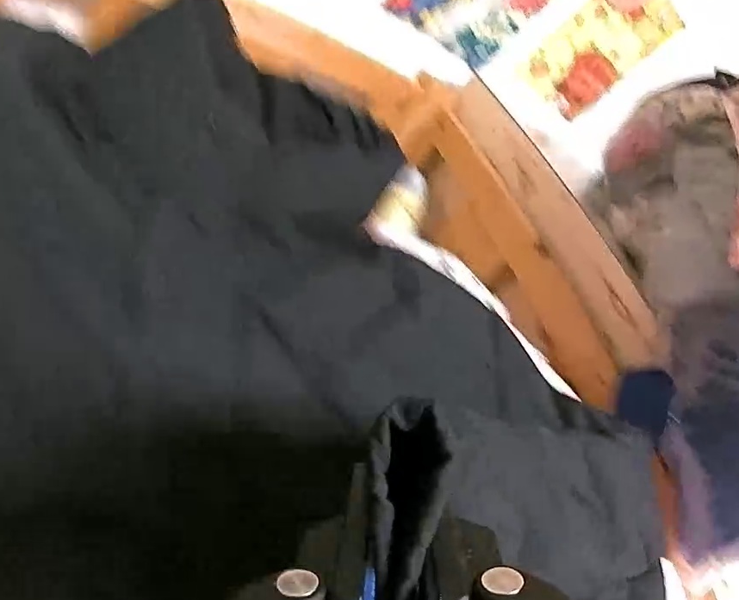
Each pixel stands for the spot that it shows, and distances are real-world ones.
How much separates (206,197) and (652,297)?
0.44 metres

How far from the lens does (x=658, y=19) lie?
85.2 cm

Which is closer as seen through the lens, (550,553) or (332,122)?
(550,553)

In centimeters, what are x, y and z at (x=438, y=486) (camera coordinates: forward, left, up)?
(10.4, -1.4, -3.9)

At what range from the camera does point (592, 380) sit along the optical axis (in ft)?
1.84

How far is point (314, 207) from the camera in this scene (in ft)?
1.06

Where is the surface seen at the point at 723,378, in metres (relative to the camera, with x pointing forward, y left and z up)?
(0.376, -0.302, -0.062)

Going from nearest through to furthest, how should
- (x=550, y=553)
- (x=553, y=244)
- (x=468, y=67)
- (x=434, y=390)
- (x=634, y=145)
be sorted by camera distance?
(x=550, y=553) → (x=434, y=390) → (x=634, y=145) → (x=553, y=244) → (x=468, y=67)

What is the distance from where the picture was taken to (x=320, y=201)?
325mm

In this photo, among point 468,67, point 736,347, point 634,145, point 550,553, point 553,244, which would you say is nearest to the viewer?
point 550,553

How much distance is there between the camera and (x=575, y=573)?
210 millimetres

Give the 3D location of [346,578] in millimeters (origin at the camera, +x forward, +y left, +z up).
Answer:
(78, 4, -45)

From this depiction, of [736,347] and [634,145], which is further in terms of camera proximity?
[634,145]

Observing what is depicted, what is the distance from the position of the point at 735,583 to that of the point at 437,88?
84.2 cm

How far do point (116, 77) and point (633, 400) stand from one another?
48.2cm

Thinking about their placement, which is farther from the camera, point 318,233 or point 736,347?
point 736,347

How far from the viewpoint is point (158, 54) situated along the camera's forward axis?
0.811 ft

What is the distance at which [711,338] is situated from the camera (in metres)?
0.40

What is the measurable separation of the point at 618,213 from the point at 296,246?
48.2 cm

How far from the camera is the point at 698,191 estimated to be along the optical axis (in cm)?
44.5

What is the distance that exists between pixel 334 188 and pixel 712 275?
343 mm

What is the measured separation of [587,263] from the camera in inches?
24.34
